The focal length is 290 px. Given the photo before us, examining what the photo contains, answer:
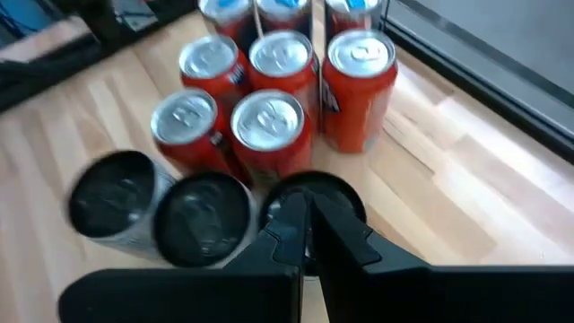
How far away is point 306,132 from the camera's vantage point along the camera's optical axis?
218 millimetres

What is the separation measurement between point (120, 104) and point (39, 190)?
170 millimetres

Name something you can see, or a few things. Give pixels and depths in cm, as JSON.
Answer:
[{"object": "dark-topped can", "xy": [205, 215], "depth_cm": 15.5}]

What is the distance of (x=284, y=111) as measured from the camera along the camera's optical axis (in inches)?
8.66

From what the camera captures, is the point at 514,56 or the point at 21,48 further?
the point at 514,56

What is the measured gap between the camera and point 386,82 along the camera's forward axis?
23.6 cm

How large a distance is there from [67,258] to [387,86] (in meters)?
0.418

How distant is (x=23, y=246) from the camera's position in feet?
1.233

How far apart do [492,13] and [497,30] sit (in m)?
0.133

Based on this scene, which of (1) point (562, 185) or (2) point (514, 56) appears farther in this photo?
(2) point (514, 56)

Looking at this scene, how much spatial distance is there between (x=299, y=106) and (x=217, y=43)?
0.359 feet

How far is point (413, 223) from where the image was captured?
33.1 centimetres

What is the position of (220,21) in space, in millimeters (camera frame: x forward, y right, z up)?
(272, -60, 130)

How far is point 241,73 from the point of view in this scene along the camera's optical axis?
261 mm

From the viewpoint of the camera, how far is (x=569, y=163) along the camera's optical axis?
0.342 metres

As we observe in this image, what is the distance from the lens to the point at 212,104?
23.0 centimetres

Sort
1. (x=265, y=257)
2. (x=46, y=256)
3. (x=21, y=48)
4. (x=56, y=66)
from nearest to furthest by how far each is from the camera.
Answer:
(x=265, y=257)
(x=46, y=256)
(x=56, y=66)
(x=21, y=48)

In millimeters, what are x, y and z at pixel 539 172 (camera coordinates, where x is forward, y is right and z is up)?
(341, 302, -15)
